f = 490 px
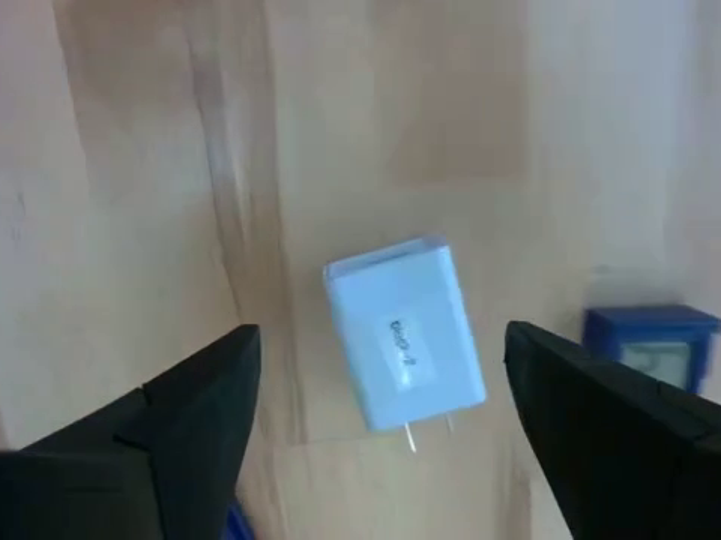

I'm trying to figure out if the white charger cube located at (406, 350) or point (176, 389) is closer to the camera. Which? point (176, 389)
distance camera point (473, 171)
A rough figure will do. 15 centimetres
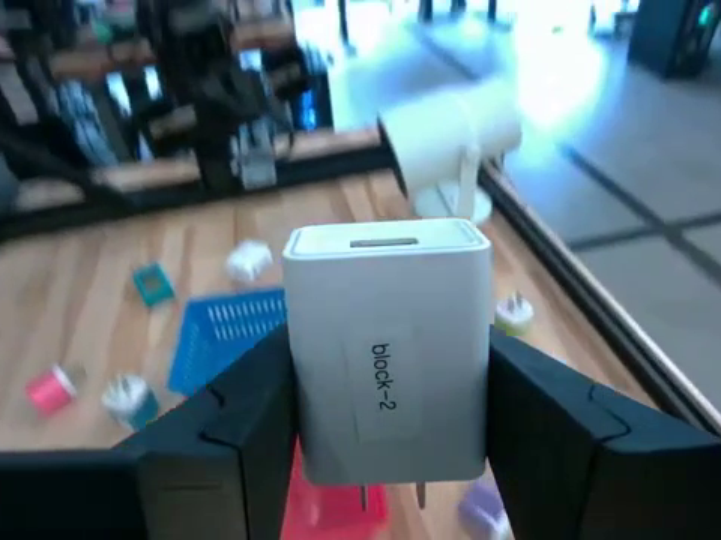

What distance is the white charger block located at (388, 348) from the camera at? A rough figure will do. 9 centimetres
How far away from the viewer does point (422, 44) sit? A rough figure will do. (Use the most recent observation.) 375 centimetres
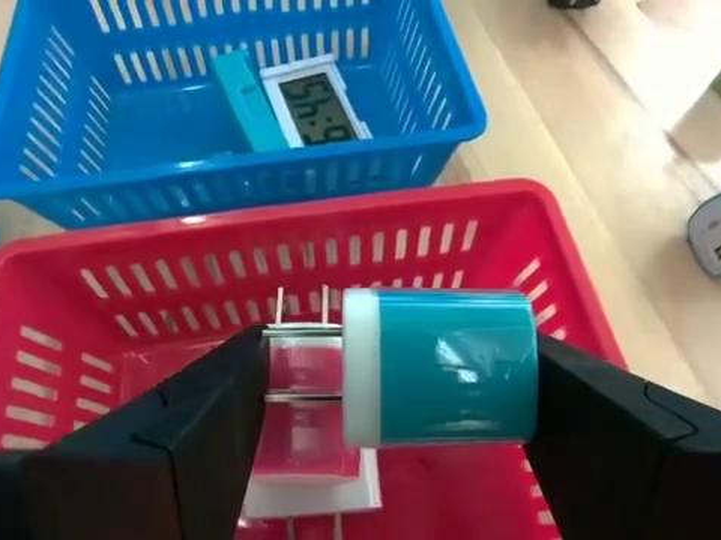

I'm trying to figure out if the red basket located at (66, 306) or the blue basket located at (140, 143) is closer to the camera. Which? the red basket
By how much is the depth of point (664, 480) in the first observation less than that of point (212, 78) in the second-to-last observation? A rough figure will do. 41 centimetres
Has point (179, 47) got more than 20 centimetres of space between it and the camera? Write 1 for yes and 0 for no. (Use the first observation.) 0
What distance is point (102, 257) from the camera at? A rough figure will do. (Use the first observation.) 15 centimetres
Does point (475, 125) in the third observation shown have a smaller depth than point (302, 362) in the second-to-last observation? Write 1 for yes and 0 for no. 0
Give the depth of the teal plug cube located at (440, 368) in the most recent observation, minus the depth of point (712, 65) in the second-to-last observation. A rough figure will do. -287 centimetres
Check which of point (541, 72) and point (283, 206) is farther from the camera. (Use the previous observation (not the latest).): point (541, 72)
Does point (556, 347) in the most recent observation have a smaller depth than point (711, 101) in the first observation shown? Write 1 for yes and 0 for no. 1
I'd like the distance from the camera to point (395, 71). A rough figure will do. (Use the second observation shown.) 333 centimetres
